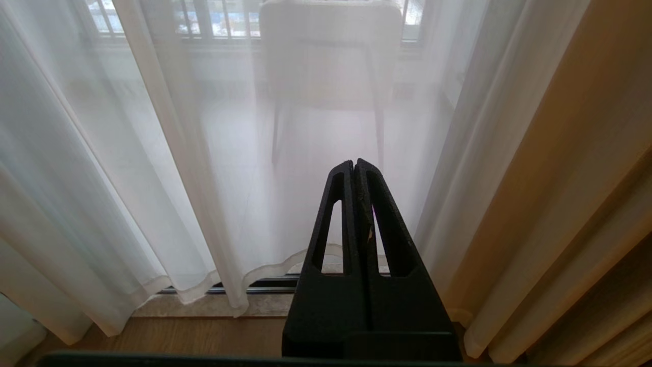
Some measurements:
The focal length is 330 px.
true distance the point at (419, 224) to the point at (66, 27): 87.7 centimeters
